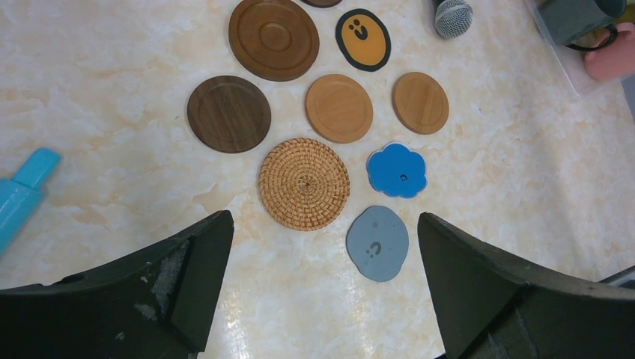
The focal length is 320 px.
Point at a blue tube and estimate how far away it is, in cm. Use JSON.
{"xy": [20, 194], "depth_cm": 26.5}
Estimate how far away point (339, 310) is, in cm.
36.5
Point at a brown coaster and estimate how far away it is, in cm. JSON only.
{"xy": [302, 179], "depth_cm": 37.2}
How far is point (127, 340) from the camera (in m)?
0.072
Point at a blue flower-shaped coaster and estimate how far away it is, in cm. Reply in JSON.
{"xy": [395, 166], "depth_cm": 42.0}
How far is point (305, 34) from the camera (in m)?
0.404
